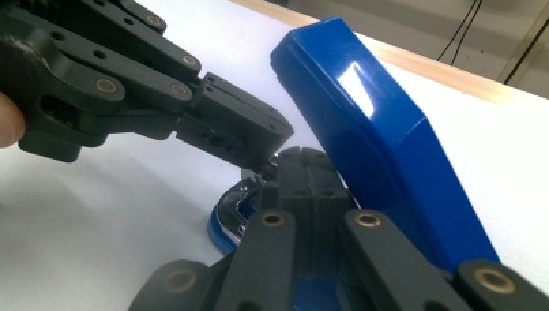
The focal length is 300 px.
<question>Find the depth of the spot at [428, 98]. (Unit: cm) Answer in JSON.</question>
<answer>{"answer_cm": 24}</answer>
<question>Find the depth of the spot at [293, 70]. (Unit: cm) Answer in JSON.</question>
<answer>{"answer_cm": 9}</answer>
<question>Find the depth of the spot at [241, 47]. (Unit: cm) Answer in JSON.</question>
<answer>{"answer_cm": 29}</answer>
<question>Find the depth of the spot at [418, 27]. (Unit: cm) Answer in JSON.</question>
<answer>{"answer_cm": 119}</answer>
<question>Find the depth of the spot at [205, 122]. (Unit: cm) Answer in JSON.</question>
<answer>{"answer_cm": 10}</answer>
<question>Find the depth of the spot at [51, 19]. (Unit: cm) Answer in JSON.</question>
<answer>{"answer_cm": 9}</answer>
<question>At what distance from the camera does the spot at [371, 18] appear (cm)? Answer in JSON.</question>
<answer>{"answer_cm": 129}</answer>
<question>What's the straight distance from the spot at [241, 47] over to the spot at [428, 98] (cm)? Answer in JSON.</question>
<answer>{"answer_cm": 17}</answer>
